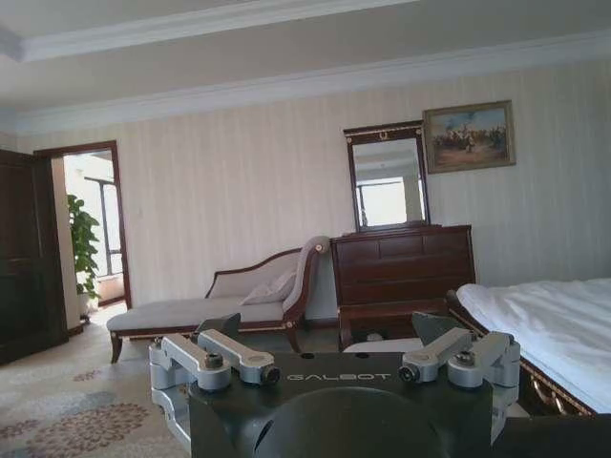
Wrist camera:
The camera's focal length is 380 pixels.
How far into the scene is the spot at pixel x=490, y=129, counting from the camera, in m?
Approx. 3.466 m.
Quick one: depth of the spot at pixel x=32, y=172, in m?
Approx. 3.666 m.
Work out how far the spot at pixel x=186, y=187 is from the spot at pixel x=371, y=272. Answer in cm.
Approx. 197.9 cm.
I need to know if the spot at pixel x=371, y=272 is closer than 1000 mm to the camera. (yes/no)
No.
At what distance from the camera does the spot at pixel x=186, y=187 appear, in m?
Approx. 3.709 m.
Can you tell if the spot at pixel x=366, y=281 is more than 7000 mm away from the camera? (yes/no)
No.
